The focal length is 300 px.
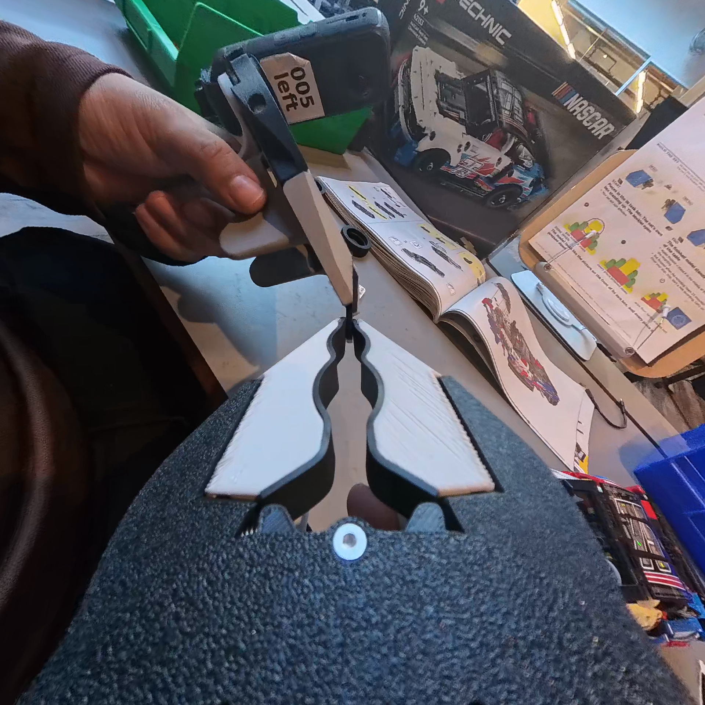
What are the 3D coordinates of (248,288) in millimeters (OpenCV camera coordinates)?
(-90, -55, 256)

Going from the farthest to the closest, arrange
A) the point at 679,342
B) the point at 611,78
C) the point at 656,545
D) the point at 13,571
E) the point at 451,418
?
1. the point at 611,78
2. the point at 679,342
3. the point at 656,545
4. the point at 13,571
5. the point at 451,418

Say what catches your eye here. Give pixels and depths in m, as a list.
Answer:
- open instruction booklet (419, 248): 0.409 m
- blue bin (679, 496): 0.379 m

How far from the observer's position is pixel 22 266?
25.4 centimetres

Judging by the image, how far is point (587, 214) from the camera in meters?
0.50

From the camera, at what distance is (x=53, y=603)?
149 mm

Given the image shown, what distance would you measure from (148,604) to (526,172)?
586mm

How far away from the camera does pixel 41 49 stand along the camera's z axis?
0.471 ft

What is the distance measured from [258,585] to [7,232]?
4.130 feet

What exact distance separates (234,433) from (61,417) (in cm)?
16.9

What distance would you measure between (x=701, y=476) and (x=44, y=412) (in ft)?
2.26

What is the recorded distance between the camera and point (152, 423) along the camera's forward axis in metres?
0.26

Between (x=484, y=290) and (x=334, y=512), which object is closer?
(x=334, y=512)

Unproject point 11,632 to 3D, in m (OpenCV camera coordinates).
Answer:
(-0.141, 0.116, 0.122)

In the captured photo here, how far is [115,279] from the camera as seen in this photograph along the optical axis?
0.29m

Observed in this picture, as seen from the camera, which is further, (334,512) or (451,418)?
(334,512)

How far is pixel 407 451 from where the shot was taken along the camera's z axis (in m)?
0.07

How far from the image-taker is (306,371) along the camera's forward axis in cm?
9.9
